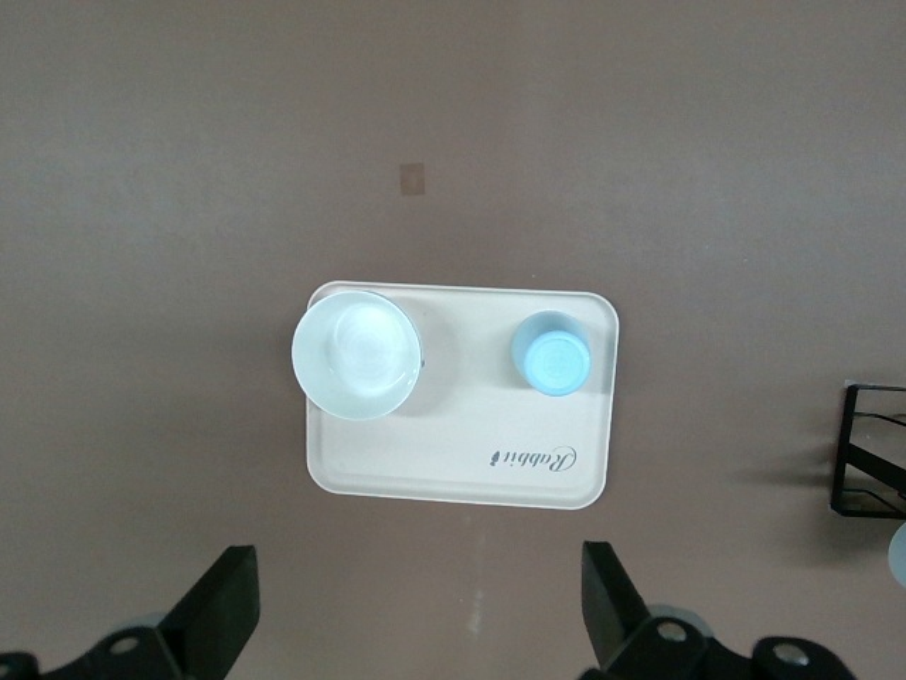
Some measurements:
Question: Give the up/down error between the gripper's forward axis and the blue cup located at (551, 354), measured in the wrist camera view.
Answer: up by 30 mm

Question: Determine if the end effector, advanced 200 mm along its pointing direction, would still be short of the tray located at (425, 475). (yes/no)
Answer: yes

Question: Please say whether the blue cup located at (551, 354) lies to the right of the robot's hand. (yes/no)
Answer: yes

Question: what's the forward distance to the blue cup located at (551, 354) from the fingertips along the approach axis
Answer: 291 mm

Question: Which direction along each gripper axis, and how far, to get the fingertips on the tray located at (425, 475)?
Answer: left by 24 mm, down by 107 mm, forward by 399 mm

